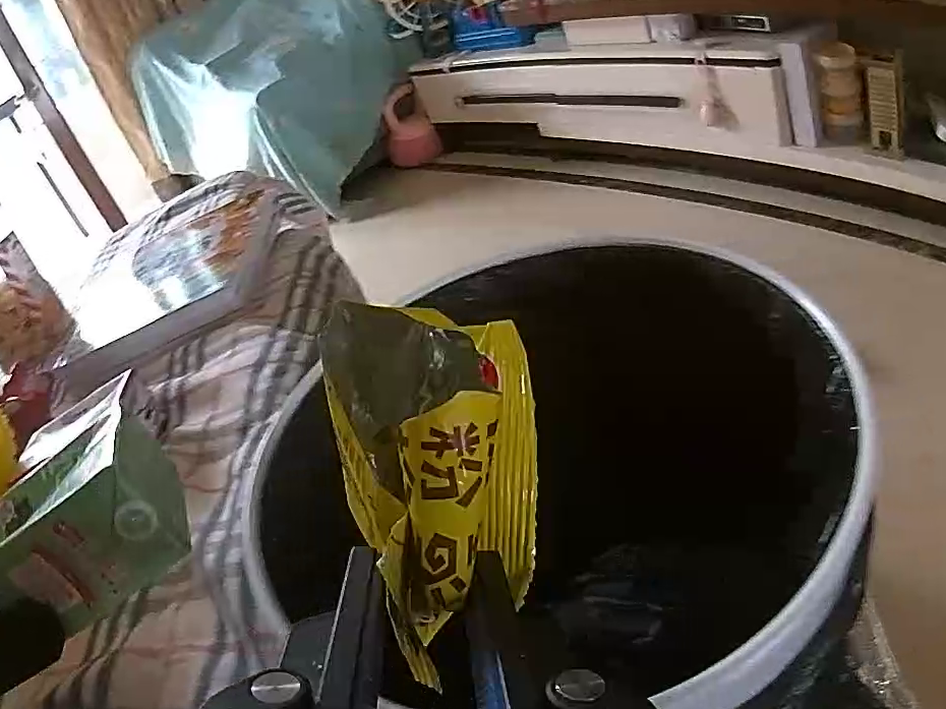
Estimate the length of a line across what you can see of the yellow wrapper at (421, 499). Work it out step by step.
Real span ≈ 3.5 cm
Endpoints: (352, 513), (536, 477)
Span in pixels = √((536 − 352)² + (513 − 477)²) = 187 px
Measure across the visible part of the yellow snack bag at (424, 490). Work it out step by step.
Real span ≈ 3.5 cm
Endpoints: (349, 502), (536, 474)
Span in pixels = √((536 − 349)² + (502 − 474)²) = 189 px
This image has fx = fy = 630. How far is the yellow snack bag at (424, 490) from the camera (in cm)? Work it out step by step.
Distance = focal length × real span ÷ span in pixels = 630 × 3.5 ÷ 189 = 11.7 cm
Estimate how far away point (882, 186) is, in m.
0.882
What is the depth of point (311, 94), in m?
1.633
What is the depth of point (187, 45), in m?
1.859
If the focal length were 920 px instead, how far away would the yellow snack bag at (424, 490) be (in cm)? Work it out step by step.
Distance = focal length × real span ÷ span in pixels = 920 × 3.5 ÷ 189 = 17.0 cm
